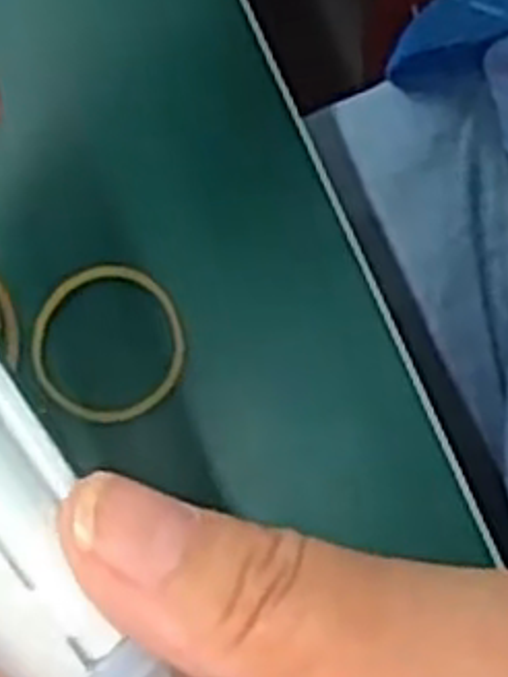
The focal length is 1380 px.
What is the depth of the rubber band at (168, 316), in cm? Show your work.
Opposite edges: (108, 262), (108, 425)
Physical size ≈ 3.5 cm
Size in pixels = 425 - 262 = 163 px
Depth = focal length × physical size / size in pixels = 1380 × 3.5 / 163 = 29.6 cm
